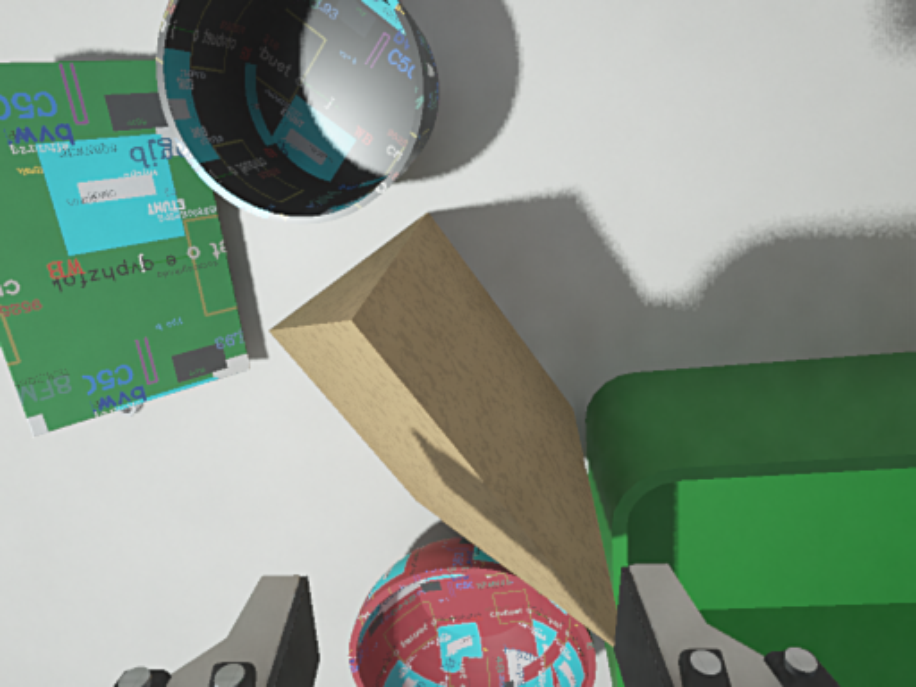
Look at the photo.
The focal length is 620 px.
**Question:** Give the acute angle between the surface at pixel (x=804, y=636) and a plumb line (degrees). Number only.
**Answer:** 0

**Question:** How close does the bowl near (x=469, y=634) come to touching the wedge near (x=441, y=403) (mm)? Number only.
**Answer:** 11

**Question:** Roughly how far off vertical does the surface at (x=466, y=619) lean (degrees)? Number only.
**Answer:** 90

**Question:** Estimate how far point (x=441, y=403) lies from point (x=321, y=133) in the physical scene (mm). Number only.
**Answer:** 151

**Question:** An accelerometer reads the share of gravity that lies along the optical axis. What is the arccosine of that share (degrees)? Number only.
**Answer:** 22

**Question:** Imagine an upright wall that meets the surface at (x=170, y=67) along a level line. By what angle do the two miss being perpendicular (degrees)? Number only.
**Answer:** 87

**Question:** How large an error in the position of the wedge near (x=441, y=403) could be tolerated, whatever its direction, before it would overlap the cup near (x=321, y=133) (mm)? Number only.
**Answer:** 17

